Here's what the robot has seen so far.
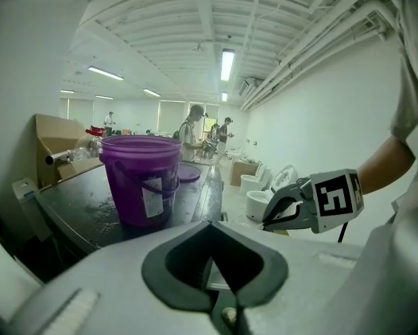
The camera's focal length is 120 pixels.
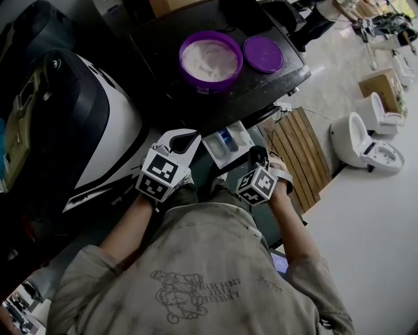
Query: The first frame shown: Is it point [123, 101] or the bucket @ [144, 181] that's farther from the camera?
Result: Point [123, 101].
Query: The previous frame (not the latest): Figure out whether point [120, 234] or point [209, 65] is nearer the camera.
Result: Point [120, 234].
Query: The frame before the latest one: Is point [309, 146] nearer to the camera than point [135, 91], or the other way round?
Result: Point [309, 146].
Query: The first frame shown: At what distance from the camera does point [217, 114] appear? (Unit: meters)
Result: 4.22 m.
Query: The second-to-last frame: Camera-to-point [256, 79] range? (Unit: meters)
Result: 2.53 m.
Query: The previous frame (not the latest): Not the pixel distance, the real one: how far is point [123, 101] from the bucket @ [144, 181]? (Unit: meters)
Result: 5.39 m.
